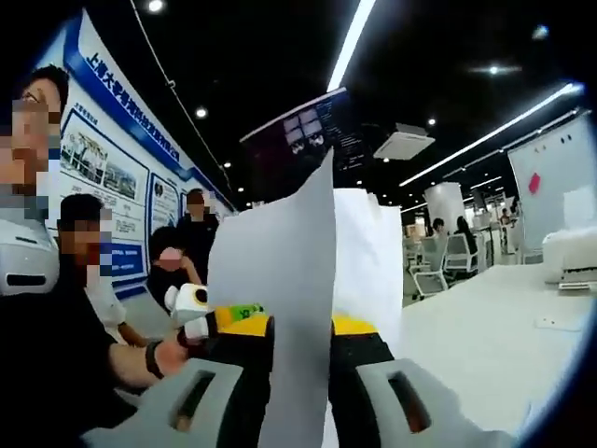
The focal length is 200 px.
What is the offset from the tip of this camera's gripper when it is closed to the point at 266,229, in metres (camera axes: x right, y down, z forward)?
(-0.042, -0.053, 0.056)

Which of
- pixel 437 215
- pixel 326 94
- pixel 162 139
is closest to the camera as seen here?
pixel 326 94

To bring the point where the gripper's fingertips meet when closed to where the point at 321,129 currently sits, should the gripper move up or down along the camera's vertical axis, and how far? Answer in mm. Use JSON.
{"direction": "up", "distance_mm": 442}

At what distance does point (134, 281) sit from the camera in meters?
1.16

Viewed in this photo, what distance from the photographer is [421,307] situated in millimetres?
505

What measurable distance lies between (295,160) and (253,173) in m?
0.24

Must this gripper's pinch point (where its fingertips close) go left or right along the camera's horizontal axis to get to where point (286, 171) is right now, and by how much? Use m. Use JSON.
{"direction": "left", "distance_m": 0.064}

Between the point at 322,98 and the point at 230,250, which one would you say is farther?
the point at 322,98

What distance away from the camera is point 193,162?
108.59 inches

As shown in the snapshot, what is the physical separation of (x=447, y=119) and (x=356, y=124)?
325.9cm

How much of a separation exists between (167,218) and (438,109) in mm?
4194

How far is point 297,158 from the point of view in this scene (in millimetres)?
791

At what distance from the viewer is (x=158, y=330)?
1314 mm

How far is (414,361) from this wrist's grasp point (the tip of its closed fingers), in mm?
312

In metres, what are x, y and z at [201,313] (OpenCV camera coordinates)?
(-0.135, 0.120, 0.229)

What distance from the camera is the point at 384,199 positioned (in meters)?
5.27

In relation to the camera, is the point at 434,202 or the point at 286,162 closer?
the point at 286,162

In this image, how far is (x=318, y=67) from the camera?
1716 millimetres

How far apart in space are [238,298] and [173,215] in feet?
7.81

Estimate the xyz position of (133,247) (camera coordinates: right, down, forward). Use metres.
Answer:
(-1.392, 0.178, 1.215)

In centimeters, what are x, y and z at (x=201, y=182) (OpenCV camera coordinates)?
(-172.3, -78.6, 312.8)

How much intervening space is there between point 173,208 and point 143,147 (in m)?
0.88

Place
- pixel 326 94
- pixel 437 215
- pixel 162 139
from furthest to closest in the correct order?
pixel 437 215, pixel 162 139, pixel 326 94

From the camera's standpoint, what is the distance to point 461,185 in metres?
4.87

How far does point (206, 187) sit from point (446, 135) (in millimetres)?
4815

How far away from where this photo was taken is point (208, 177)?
350.1 cm

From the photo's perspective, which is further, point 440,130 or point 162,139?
point 440,130
